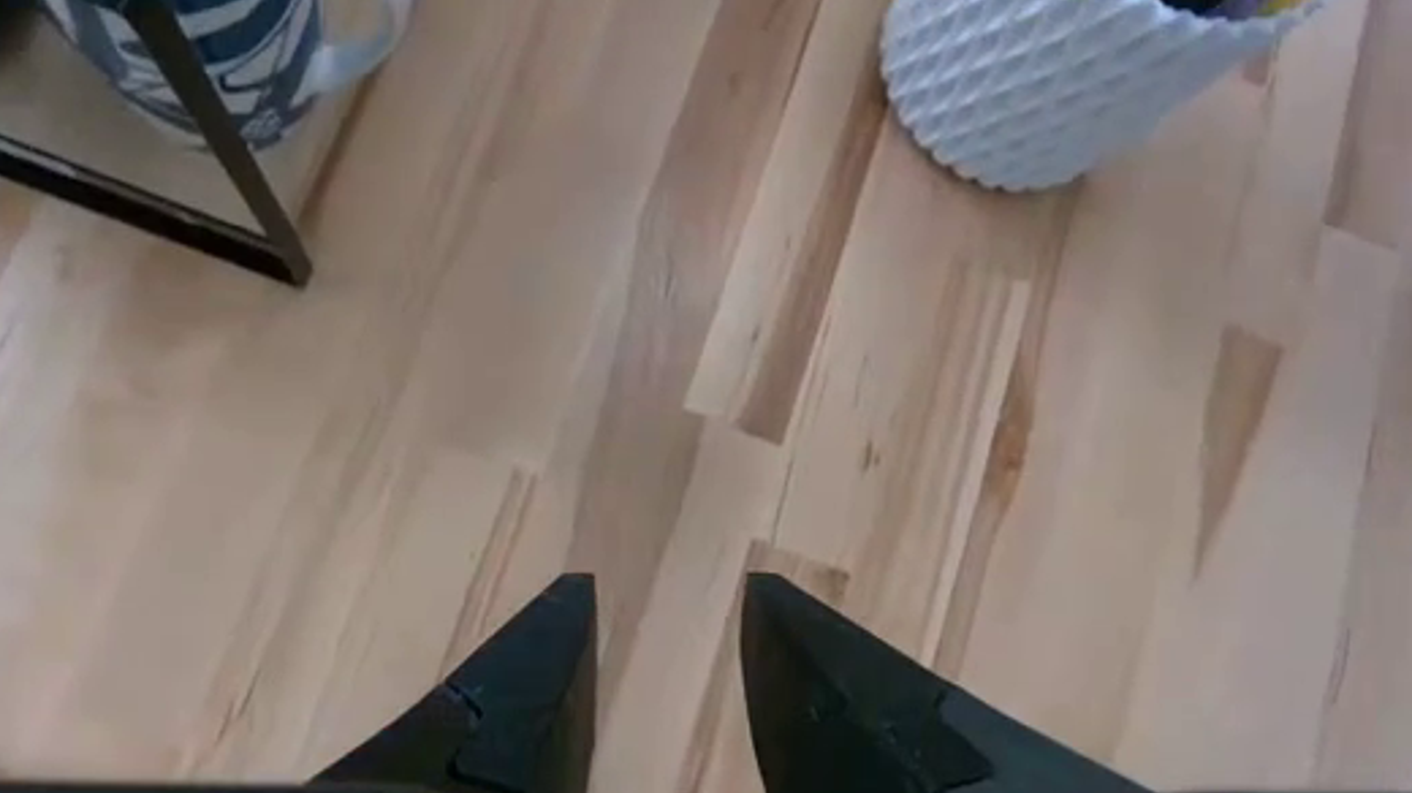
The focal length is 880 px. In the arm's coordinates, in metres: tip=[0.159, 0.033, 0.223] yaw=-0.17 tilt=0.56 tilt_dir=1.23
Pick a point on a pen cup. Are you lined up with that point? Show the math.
Pen cup: pixel (1044, 61)
Spot straight below the gripper: (563, 632)
Offset right in the picture ≈ 0.166 m
Offset up in the picture ≈ 0.202 m
Picture right, in the arm's axes = (cos(yaw), sin(yaw)) = (cos(-0.17), sin(-0.17)) = (0.986, -0.169)
Picture up, in the arm's axes = (-sin(yaw), cos(yaw)) = (0.169, 0.986)
Move = offset right × picture right + offset up × picture up = 0.166 × (0.986, -0.169) + 0.202 × (0.169, 0.986) = (0.198, 0.171) m
Goal = tip + move = (0.159, 0.033) + (0.198, 0.171) = (0.357, 0.204) m
Distance to move = √(0.198² + 0.171²) = 0.262 m
Lined up (within 0.02 m)? 0.262 ≥ 0.02, so no
